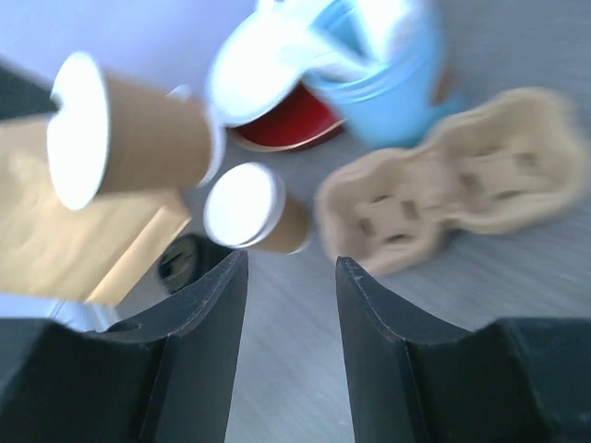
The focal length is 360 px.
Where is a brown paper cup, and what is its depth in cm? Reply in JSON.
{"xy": [122, 137], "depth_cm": 19.7}
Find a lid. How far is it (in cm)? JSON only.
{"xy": [78, 128], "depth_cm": 21.5}
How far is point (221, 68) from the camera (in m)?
0.58
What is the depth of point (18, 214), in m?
0.42
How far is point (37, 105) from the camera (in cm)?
23.0
